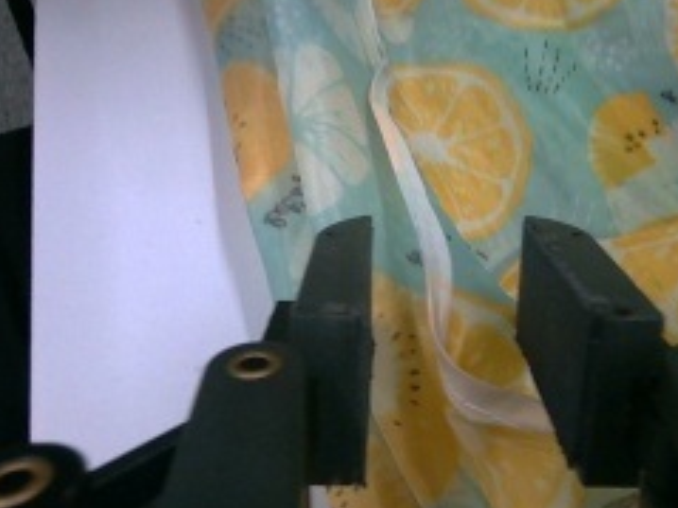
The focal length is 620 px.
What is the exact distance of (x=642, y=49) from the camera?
155 mm

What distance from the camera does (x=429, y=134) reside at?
150 millimetres

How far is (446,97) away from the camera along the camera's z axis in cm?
15.4

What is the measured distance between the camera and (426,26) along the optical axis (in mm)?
165

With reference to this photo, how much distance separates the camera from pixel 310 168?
0.445 ft

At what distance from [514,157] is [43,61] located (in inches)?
5.33

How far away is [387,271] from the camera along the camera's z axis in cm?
11.0

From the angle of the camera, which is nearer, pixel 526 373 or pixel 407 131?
pixel 526 373

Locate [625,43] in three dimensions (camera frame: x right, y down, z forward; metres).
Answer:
(0.076, -0.056, 0.155)

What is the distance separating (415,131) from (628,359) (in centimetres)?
9.1

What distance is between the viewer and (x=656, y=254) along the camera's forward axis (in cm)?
13.3

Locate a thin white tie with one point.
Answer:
(432,273)

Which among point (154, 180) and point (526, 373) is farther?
point (154, 180)

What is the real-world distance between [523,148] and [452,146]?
17mm

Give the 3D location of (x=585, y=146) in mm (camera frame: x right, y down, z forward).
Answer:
(61, -27, 146)

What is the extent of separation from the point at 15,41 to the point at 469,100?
1168 mm

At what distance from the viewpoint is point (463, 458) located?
0.315 feet
